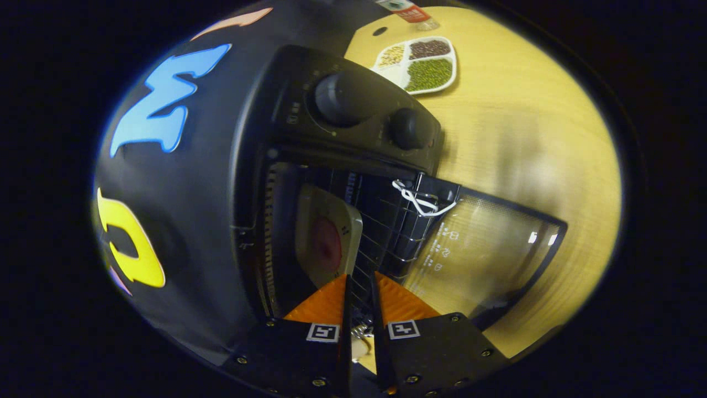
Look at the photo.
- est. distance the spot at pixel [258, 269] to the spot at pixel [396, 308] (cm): 8.8
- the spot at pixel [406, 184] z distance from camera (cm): 15.7
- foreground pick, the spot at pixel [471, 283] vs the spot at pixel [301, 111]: spot at pixel [301, 111]
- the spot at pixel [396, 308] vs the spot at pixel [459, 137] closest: spot at pixel [396, 308]
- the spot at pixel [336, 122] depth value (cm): 8.2
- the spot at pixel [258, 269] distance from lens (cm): 9.1
